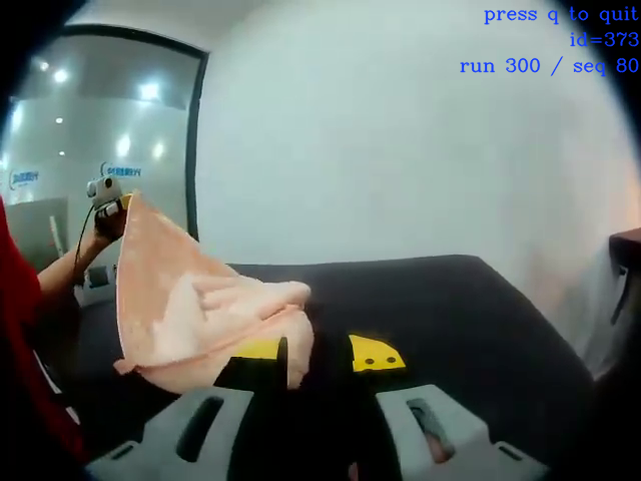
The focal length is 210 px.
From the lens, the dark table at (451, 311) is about 7.8 in away.
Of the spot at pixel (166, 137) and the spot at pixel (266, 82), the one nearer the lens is the spot at pixel (266, 82).
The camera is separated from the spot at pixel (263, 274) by 23.3 in.
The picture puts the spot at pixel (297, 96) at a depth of 26.7 in.
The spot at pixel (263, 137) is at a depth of 30.4 in.
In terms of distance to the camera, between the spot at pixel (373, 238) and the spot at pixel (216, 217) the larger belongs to the spot at pixel (216, 217).
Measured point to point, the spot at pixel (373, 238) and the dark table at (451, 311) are 16.6 in apart.
